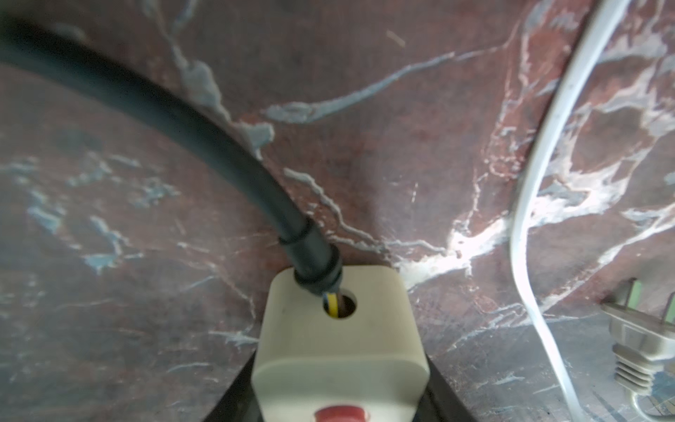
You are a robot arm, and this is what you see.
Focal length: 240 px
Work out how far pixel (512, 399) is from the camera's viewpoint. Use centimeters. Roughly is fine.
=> about 19 cm
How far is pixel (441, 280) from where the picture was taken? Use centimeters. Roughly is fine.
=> about 10 cm
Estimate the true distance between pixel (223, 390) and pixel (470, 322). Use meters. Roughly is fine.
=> about 0.12 m
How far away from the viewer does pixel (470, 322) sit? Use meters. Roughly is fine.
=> about 0.12 m
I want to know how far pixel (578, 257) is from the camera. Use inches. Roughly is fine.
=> about 4 in
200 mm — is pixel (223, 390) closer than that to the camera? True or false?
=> true
